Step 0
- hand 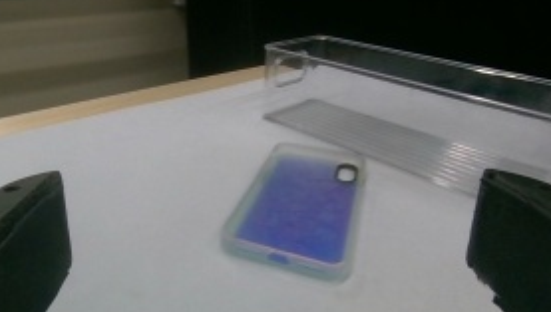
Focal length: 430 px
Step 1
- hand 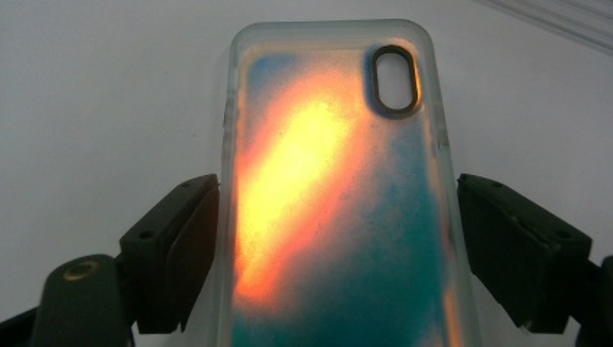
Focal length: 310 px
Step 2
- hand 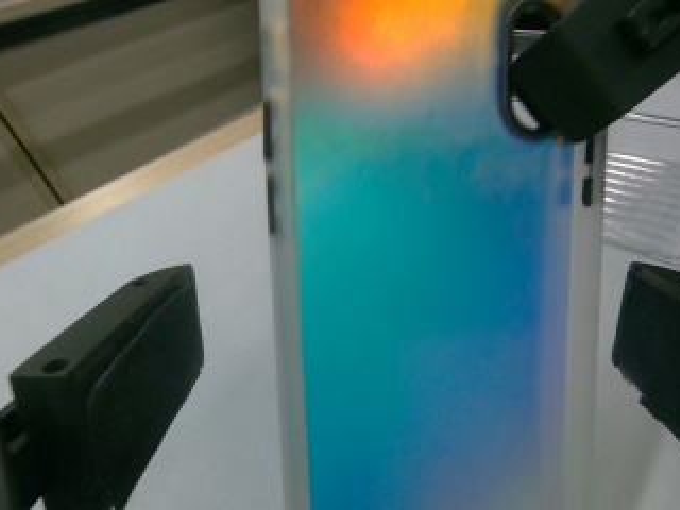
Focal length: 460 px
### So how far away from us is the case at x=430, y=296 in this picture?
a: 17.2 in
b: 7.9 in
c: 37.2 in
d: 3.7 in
d

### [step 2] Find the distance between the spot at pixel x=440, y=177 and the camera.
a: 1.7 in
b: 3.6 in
b

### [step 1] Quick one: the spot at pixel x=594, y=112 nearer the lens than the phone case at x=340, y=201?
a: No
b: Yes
a

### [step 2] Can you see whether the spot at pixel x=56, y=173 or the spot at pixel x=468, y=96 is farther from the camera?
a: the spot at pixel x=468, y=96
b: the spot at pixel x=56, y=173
b

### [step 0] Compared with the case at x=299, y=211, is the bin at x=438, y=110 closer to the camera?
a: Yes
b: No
b

